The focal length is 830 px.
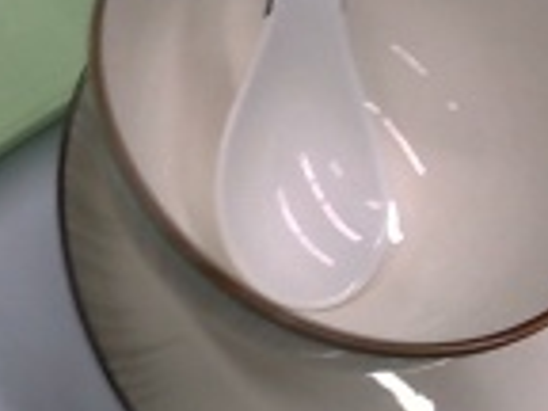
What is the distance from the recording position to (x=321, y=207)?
0.658 ft

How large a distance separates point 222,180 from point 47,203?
50 millimetres

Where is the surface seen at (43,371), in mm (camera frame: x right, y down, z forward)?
(-56, 40, 193)

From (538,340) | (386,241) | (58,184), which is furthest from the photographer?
(538,340)

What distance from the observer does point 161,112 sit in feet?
0.611

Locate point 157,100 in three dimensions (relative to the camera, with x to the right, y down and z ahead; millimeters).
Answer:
(-27, -23, 185)

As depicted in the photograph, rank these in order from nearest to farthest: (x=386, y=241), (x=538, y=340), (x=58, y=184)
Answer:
(x=58, y=184) → (x=386, y=241) → (x=538, y=340)

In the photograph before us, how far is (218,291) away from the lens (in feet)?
0.474

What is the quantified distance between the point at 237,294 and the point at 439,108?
0.090m

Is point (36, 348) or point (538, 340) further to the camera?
point (538, 340)

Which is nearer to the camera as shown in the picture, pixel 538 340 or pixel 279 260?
pixel 279 260

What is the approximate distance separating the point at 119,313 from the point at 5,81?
8.2cm

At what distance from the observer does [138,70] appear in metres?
0.176

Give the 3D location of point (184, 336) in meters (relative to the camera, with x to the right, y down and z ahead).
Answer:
(-0.020, 0.029, 0.184)

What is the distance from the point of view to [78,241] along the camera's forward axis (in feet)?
0.584

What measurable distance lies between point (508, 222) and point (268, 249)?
2.08 inches

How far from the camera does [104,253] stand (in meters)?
0.182

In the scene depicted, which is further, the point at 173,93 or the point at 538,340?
the point at 538,340

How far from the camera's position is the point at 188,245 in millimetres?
144

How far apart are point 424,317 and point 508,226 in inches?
1.08

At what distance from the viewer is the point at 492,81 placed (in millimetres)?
202

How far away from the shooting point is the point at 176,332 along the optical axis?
0.183m
